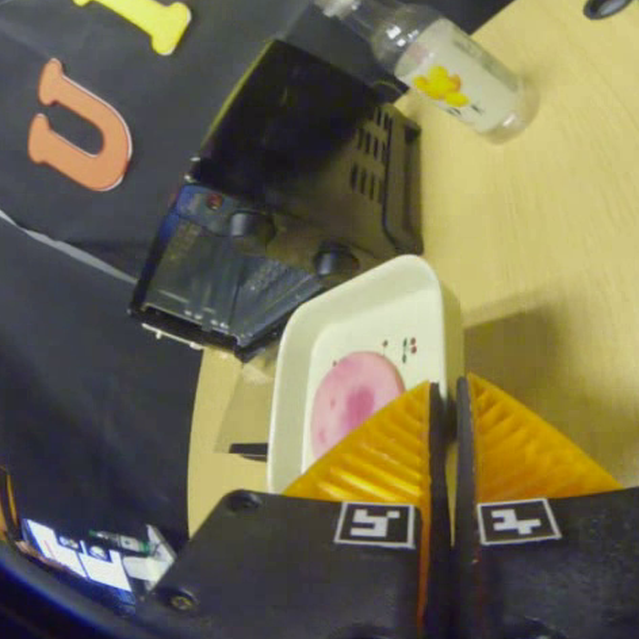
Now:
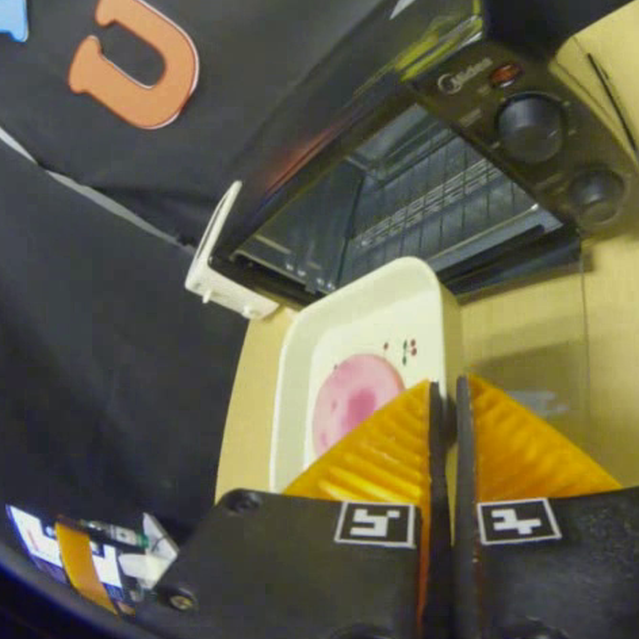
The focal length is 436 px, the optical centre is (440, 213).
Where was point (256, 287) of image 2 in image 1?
[172, 331]
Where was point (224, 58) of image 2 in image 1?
[148, 128]
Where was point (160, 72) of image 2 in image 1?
[100, 143]
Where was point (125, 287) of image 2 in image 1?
[103, 325]
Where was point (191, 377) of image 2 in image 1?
[173, 401]
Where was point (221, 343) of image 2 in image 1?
[187, 371]
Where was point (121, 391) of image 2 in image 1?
[113, 417]
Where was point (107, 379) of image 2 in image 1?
[101, 407]
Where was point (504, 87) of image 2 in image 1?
[222, 202]
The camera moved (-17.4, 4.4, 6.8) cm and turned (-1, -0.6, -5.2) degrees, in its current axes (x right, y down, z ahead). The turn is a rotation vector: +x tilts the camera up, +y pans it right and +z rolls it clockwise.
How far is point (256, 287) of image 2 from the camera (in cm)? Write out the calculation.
In image 1: (172, 331)
Lens distortion: too large to triangulate
Estimated depth ≈ 39.4 cm
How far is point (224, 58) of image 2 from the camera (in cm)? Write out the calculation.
In image 1: (148, 128)
Lens distortion: too large to triangulate
Estimated depth ≈ 61.6 cm
